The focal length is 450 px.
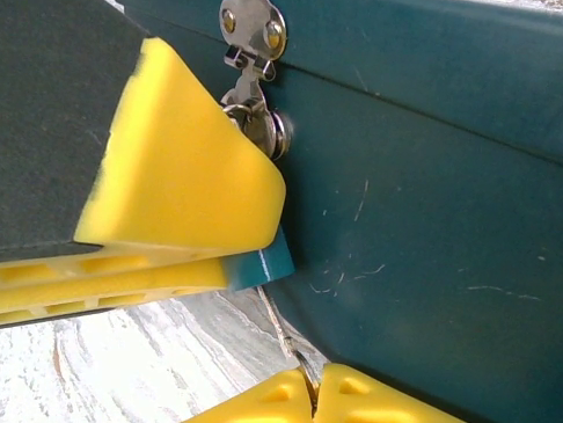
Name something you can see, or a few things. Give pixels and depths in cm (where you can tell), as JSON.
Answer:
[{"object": "silver clasp", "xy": [248, 26], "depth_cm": 8.7}, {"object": "key", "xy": [282, 333]}]

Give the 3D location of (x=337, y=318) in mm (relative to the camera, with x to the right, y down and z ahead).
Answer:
(12, 22, 93)

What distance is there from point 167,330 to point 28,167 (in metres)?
0.158

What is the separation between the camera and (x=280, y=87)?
8.8 centimetres

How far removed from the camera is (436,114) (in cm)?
6.1

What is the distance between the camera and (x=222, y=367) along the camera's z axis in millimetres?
187

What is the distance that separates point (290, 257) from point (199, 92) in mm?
38

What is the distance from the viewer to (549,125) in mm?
49

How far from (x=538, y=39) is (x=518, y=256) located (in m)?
0.027

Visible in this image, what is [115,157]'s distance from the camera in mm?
65

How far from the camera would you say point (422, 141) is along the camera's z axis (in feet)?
0.215

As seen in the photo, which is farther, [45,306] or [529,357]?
[45,306]

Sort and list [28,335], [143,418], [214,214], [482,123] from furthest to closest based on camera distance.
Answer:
[28,335] > [143,418] > [214,214] > [482,123]

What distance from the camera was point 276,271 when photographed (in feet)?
0.300

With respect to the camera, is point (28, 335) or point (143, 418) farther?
point (28, 335)

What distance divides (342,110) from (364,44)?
0.041 feet

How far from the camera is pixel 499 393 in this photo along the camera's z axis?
6.6 cm

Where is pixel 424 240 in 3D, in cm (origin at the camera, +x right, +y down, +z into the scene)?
(2.2, 0.5, 6.9)
